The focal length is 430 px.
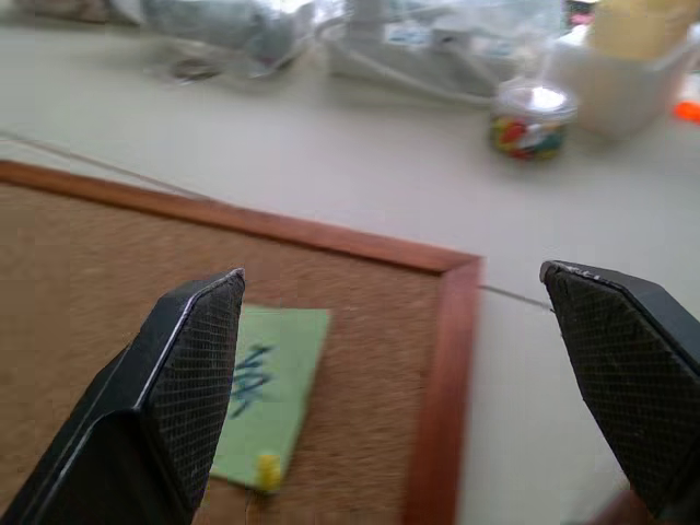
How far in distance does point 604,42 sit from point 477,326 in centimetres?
26.9

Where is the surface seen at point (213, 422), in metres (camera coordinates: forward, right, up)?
(0.077, -0.024, -0.029)

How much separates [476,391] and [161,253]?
167 mm

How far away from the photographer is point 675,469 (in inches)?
2.40

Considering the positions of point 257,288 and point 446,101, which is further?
point 446,101

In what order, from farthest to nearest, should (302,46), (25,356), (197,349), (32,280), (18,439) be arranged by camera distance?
(302,46)
(32,280)
(25,356)
(18,439)
(197,349)

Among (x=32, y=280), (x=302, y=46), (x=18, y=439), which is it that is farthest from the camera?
(x=302, y=46)

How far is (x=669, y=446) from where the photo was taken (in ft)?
0.203

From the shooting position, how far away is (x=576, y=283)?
8.6 cm

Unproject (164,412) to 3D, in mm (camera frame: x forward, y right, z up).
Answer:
(60, -25, -21)

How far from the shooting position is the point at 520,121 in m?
0.314

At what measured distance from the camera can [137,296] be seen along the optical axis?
7.90 inches

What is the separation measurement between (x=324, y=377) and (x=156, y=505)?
0.114 m

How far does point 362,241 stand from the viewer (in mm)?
232

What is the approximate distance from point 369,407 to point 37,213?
8.52 inches

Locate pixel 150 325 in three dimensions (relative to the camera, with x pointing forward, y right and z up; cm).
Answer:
(7.0, -3.2, -1.0)

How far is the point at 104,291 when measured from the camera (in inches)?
7.96

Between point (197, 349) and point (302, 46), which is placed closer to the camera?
point (197, 349)

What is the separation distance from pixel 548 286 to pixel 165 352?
82 millimetres

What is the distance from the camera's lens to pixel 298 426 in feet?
0.520

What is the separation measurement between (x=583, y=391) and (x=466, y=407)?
0.085 metres

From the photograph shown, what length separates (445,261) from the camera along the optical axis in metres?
0.222

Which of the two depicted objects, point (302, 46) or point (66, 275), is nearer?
point (66, 275)
